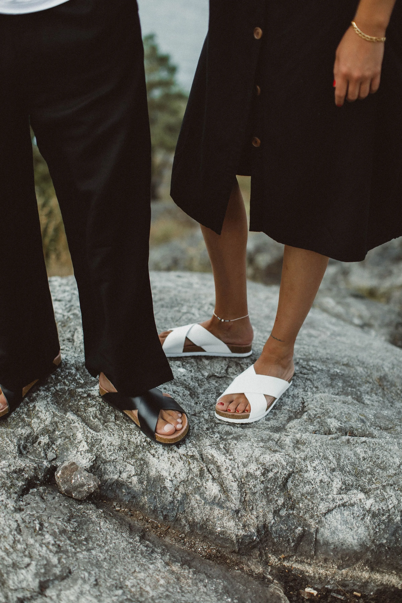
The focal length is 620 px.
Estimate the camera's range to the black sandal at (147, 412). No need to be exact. 1.4 m
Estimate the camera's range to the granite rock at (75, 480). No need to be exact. 1.3 m
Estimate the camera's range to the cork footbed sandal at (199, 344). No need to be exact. 1.7 m
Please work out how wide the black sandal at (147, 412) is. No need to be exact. 0.1 m
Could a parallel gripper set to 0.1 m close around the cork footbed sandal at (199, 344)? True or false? True
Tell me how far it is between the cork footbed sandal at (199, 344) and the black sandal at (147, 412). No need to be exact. 0.4 m
